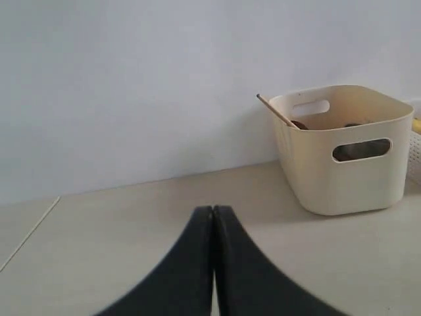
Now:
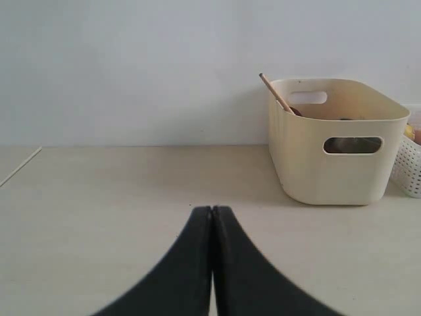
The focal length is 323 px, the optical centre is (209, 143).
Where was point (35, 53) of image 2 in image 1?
[42, 108]
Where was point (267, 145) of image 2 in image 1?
[278, 160]
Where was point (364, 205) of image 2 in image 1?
[385, 208]
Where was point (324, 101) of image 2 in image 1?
[327, 109]
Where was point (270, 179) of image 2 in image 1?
[285, 195]
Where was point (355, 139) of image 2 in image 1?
[363, 143]
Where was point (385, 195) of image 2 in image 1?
[406, 195]
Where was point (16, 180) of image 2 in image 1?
[37, 233]
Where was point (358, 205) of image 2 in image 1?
[380, 209]
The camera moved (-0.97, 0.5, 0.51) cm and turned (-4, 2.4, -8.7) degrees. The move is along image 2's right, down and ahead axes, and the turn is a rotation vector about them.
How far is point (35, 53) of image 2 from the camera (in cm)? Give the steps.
Match in image 1: (42, 108)
Lens distortion: small
Without the rotation = (42, 108) rotated by (4, -2.4, 8.7) degrees = (31, 57)
Parallax in x = 31 - 35 = -4 px, too small to triangulate
Depth by eye: about 60.7 cm
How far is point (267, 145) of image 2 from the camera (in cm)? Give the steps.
Match in image 1: (278, 160)
Lens distortion: small
Without the rotation = (278, 160) rotated by (4, -2.4, 8.7) degrees = (262, 147)
Parallax in x = 262 - 267 = -5 px, too small to triangulate
Depth by eye: about 69.2 cm
